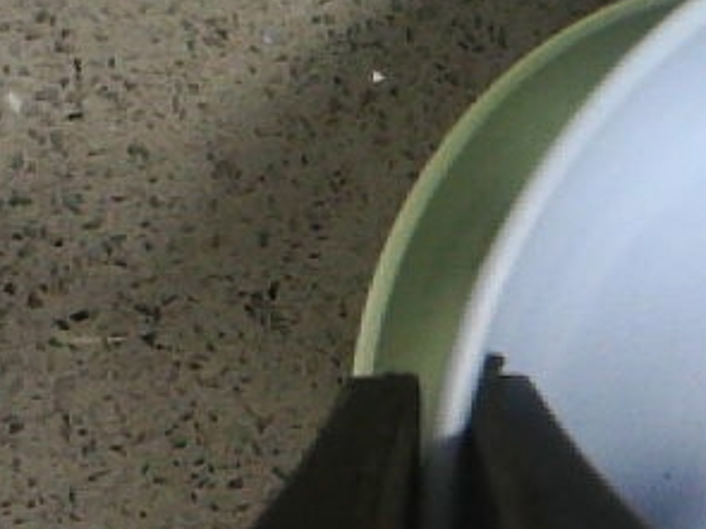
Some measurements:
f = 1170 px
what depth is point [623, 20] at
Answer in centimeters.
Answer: Approximately 18.4 cm.
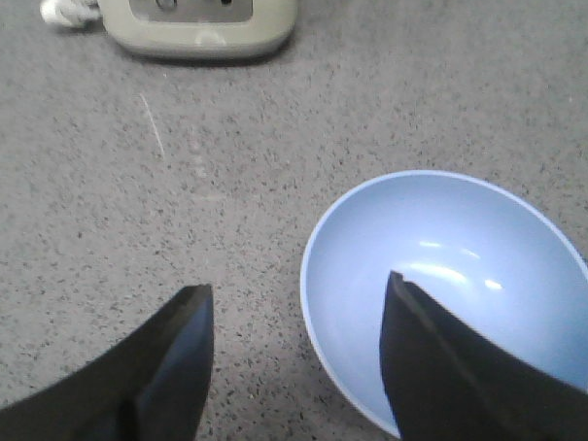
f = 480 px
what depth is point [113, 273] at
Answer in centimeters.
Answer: Approximately 27.4 cm.
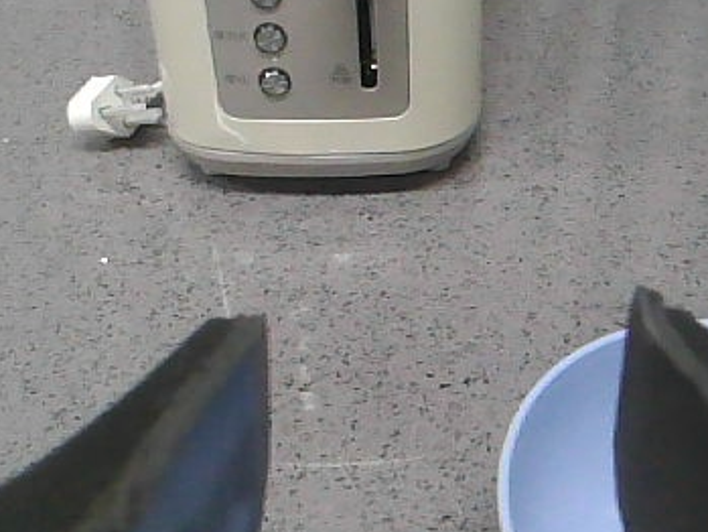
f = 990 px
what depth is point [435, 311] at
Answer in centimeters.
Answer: Approximately 40.0 cm.
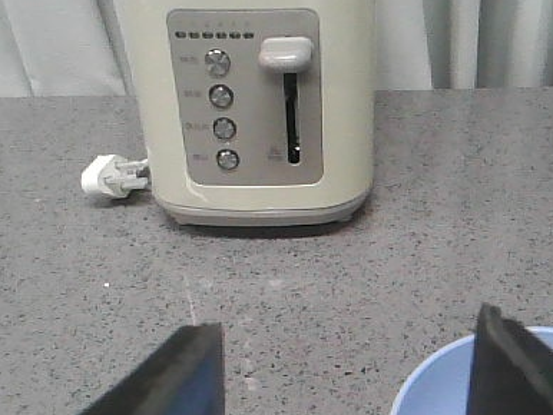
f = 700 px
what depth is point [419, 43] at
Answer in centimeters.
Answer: Approximately 64.4 cm.
